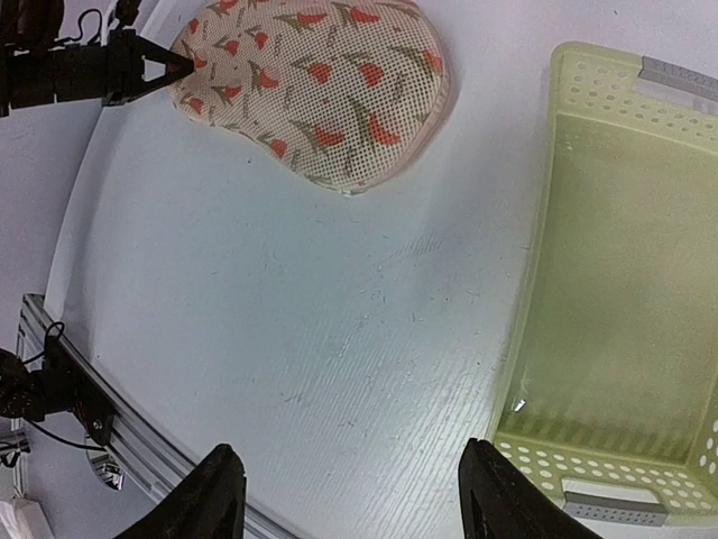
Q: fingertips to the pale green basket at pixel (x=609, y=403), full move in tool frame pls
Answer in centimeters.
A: right by 20.3 centimetres, down by 11.4 centimetres, forward by 11.2 centimetres
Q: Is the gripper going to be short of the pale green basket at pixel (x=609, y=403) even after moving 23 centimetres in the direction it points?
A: no
